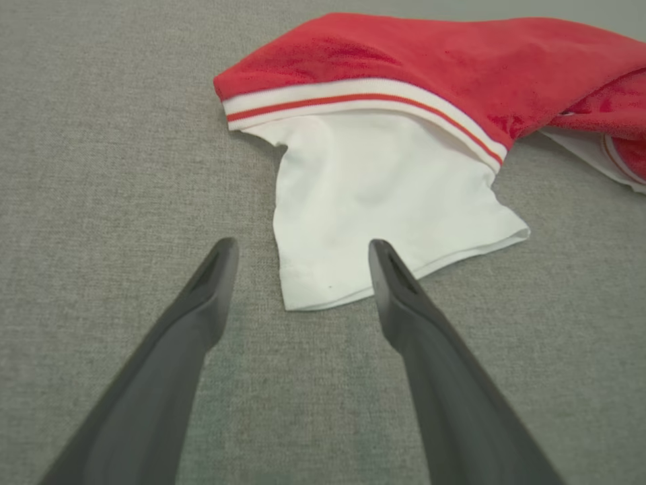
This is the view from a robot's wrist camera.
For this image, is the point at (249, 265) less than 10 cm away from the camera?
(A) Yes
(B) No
B
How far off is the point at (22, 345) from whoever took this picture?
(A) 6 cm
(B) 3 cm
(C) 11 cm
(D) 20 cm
C
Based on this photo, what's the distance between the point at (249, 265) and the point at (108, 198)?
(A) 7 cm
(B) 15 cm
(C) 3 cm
A
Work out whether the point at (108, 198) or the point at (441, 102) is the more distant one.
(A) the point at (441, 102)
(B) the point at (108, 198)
A
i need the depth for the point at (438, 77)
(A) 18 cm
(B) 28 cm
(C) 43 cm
A
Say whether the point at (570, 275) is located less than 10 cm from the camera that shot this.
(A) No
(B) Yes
A
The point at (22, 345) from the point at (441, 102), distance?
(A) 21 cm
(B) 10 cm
A
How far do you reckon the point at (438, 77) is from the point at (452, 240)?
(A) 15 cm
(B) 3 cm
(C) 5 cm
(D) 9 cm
D
